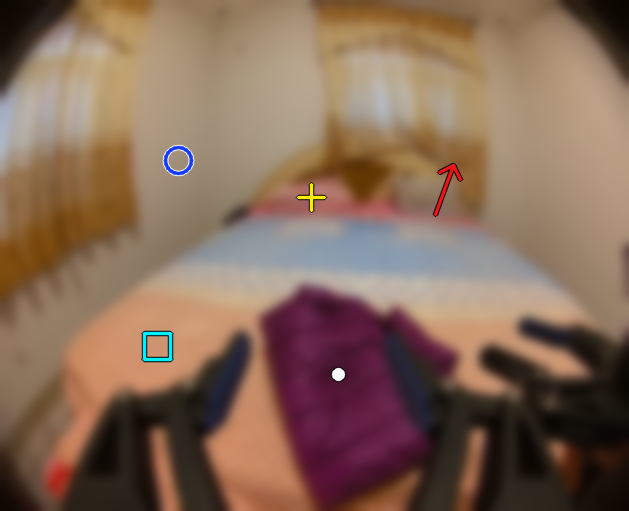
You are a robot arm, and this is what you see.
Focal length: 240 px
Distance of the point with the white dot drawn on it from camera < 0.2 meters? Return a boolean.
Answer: false
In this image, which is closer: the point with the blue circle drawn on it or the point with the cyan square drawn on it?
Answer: point with the cyan square drawn on it
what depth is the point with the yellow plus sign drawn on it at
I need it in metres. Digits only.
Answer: 1.5
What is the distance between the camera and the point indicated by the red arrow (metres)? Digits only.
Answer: 1.7
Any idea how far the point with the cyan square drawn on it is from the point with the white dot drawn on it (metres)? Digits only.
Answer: 0.4
